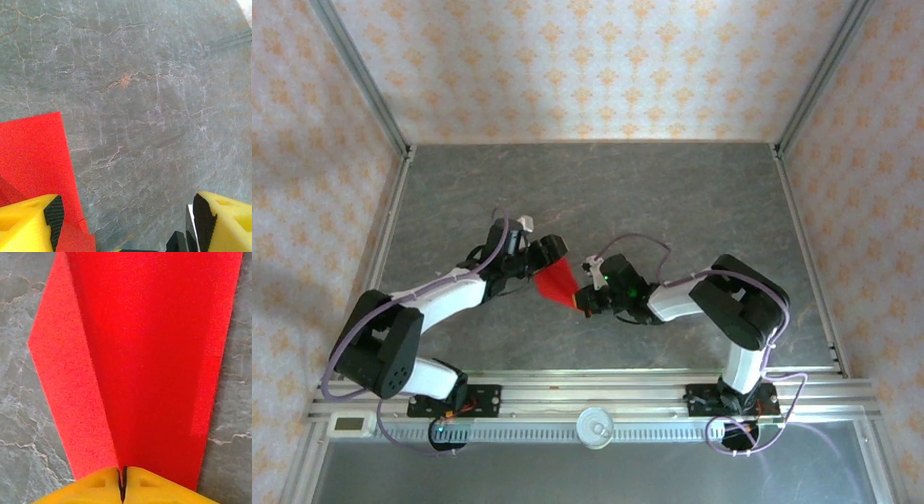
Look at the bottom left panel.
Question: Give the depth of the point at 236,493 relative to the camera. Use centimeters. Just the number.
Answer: 8.2

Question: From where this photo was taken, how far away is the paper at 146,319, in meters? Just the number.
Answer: 0.105

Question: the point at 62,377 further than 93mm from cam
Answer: yes

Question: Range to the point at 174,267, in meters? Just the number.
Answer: 0.102

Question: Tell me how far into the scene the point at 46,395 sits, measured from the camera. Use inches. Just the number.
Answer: 5.2

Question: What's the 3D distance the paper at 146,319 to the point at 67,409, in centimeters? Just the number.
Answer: 5.0

